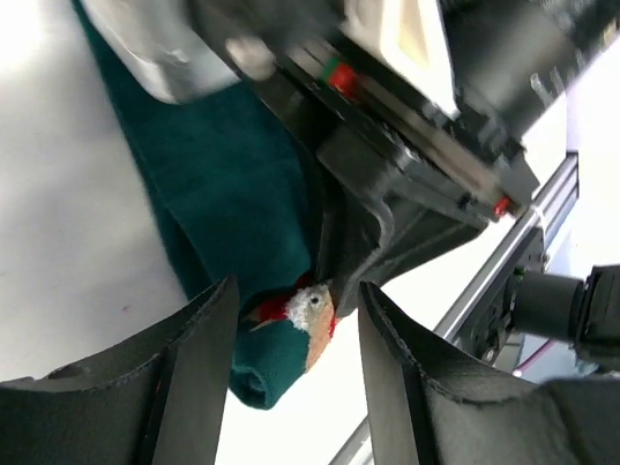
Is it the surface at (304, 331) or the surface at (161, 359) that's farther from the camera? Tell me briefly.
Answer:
Farther: the surface at (304, 331)
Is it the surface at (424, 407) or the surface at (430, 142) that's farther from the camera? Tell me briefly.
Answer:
Farther: the surface at (430, 142)
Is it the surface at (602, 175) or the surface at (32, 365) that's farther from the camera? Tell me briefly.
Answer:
Farther: the surface at (602, 175)
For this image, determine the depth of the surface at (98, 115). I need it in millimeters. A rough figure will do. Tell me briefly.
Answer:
Its depth is about 147 millimeters.
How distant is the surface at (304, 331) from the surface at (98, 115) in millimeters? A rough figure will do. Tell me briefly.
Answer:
Just about 110 millimeters.
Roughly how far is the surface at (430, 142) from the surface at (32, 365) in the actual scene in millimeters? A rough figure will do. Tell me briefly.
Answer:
I'd say 136 millimeters.
